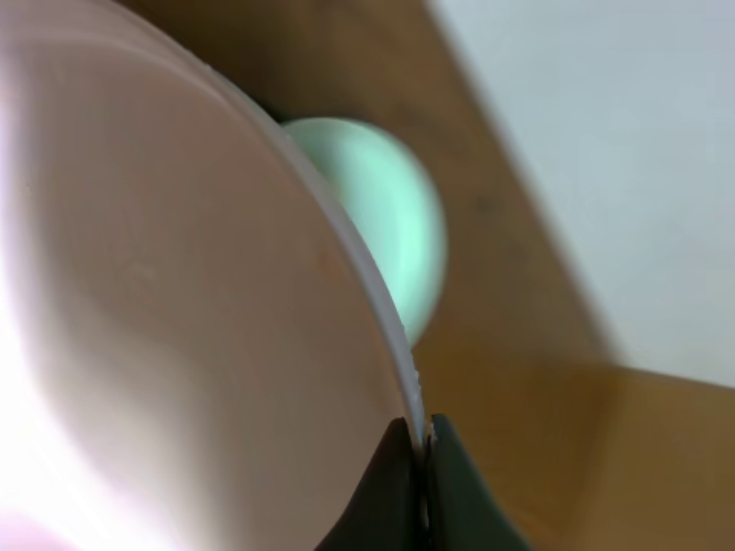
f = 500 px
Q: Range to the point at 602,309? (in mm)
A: 657
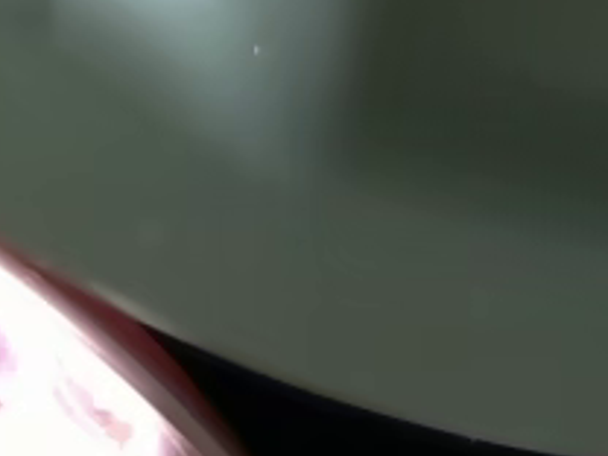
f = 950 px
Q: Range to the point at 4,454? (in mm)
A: 100
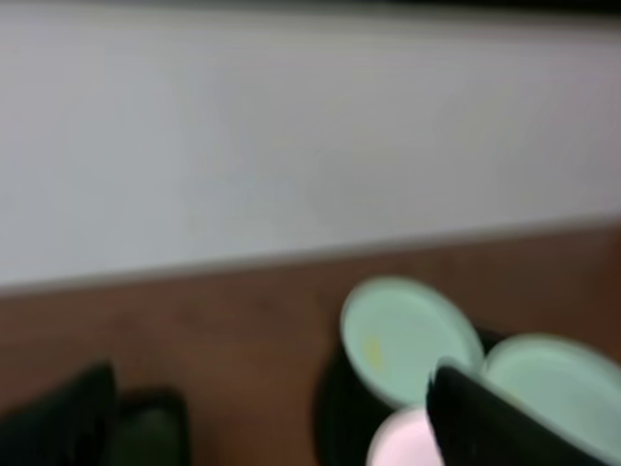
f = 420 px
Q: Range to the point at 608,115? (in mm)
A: 768
